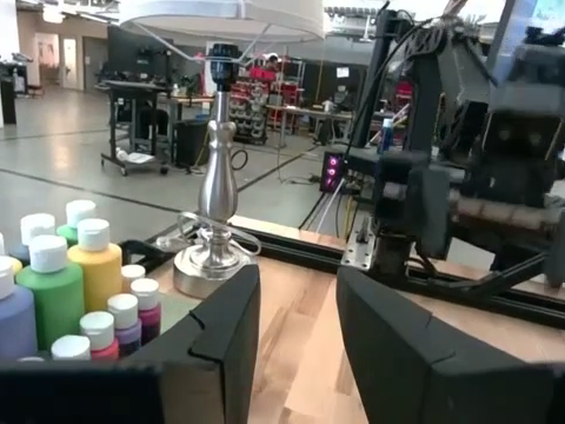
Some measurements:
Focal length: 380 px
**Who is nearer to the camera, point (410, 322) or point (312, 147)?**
point (410, 322)

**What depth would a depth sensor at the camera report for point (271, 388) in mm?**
405

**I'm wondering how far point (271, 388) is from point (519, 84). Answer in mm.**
358

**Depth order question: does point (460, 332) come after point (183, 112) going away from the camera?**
no

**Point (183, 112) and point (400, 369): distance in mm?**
5105

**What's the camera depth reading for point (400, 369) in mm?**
69

